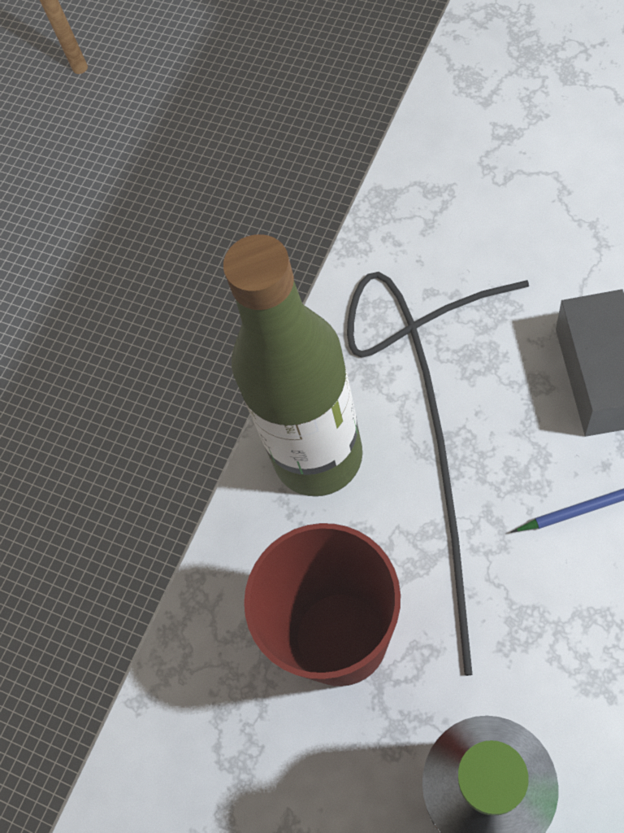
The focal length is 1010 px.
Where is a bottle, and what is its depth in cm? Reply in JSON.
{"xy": [489, 779], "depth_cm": 43.7}
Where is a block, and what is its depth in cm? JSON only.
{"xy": [595, 358], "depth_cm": 62.8}
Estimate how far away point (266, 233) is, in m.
1.62
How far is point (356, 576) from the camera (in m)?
0.59
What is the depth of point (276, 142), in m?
1.69
